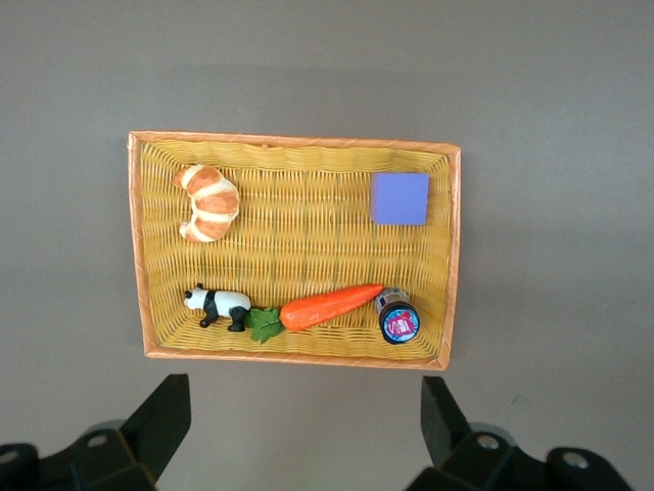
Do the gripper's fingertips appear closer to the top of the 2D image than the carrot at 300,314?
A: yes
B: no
B
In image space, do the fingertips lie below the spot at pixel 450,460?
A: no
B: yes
A
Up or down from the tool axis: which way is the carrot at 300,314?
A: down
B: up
A
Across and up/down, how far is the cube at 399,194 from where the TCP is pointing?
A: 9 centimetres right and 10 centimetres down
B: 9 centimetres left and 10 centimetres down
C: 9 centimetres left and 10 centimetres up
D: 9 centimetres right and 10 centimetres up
D
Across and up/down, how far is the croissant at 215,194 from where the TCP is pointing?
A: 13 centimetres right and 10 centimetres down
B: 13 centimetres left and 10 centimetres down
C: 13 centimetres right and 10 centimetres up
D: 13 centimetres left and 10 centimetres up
D
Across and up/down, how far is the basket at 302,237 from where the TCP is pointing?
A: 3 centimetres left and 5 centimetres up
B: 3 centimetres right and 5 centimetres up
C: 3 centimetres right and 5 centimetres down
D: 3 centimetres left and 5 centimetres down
A
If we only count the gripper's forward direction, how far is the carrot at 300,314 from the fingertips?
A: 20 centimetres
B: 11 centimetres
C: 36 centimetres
C
